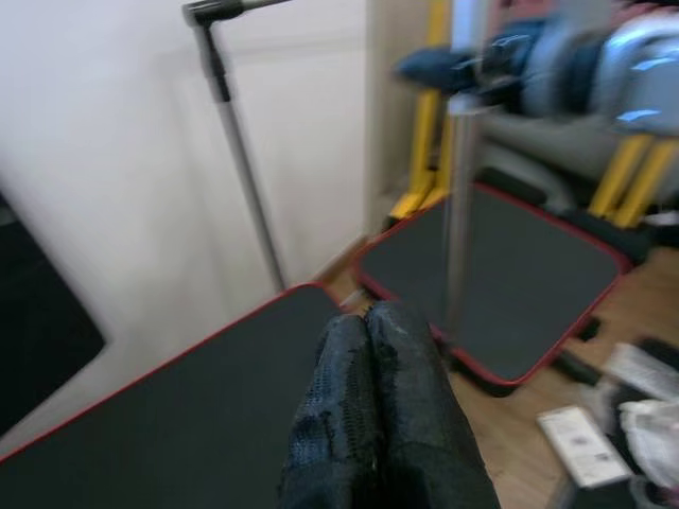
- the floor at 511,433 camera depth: 36 in.
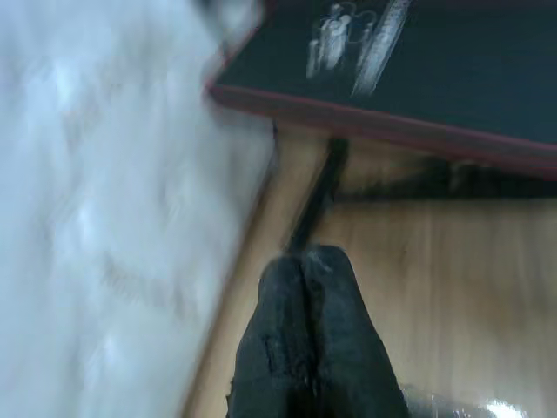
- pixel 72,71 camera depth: 16 in.
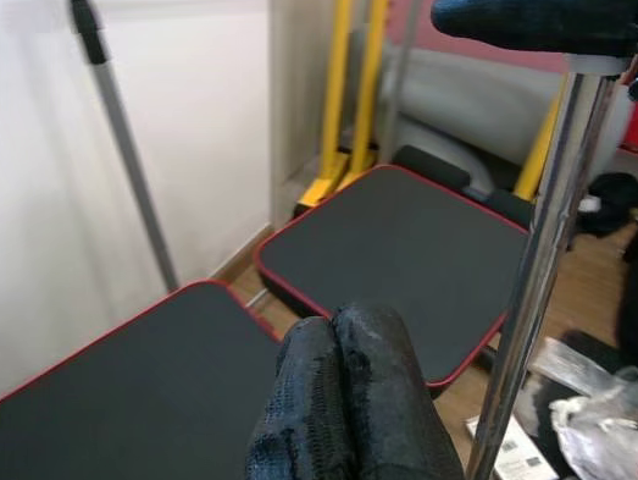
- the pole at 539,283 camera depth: 10 in.
